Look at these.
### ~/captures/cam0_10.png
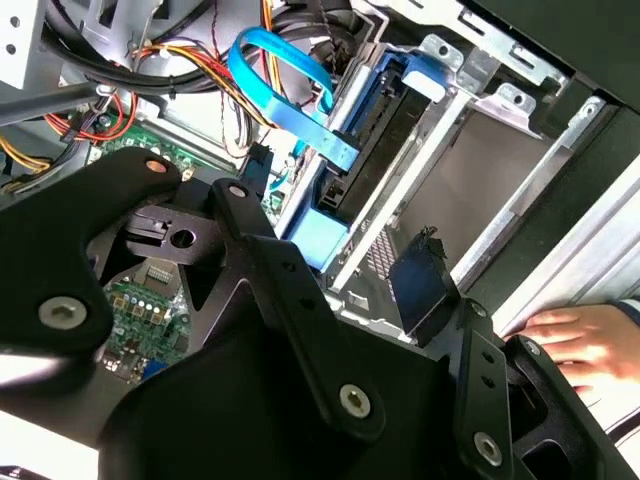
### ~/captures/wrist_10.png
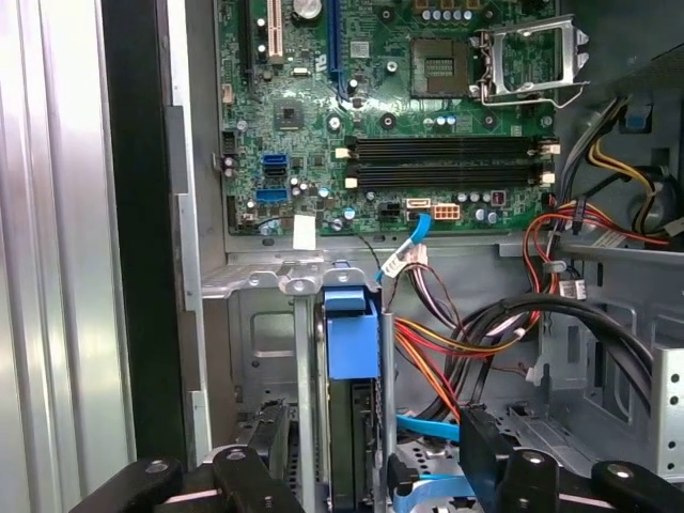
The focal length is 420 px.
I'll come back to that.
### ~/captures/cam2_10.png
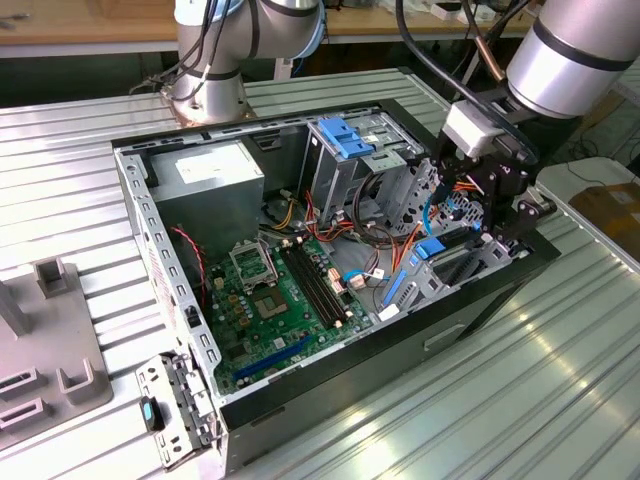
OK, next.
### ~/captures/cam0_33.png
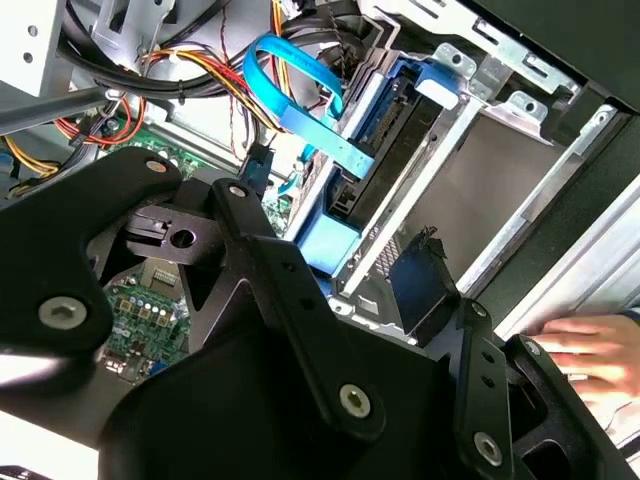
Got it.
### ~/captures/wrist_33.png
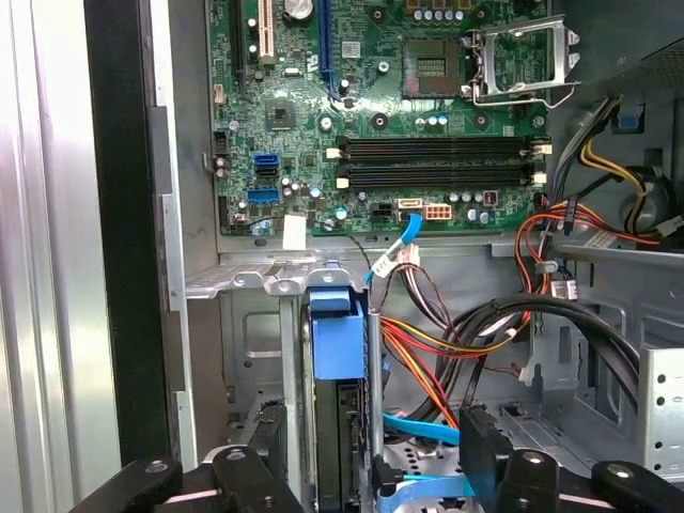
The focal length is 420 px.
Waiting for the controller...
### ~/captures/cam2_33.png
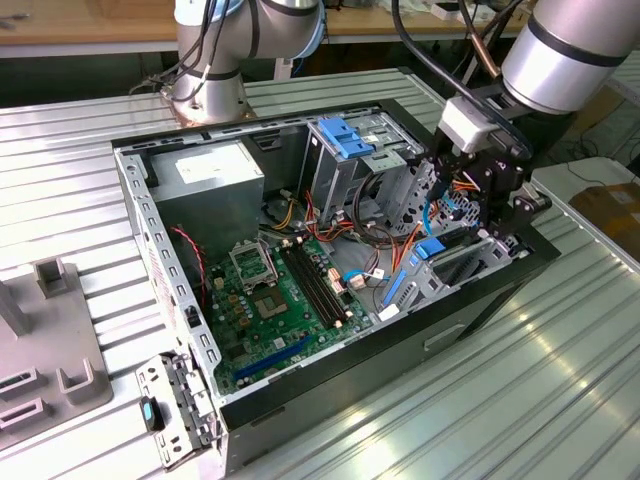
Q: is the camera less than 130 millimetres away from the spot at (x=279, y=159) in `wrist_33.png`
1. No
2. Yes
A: 1
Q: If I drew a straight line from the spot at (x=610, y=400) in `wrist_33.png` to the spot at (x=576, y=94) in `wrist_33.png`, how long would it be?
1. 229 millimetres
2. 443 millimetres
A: 1
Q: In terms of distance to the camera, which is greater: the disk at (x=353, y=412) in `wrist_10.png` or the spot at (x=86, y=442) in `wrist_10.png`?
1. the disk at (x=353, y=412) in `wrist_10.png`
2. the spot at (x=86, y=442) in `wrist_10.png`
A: 2
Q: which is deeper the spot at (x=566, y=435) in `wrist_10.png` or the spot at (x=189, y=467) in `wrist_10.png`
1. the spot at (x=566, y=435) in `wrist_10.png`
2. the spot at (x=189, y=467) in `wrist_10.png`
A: 1
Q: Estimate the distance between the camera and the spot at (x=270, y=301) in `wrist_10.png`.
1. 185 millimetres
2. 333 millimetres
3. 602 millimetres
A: 2
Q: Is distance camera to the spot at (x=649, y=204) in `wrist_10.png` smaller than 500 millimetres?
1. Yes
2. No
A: 1
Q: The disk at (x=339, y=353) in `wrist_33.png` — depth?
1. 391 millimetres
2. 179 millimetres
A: 2
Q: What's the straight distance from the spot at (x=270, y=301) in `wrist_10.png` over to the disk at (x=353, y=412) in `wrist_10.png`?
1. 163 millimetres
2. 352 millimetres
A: 1
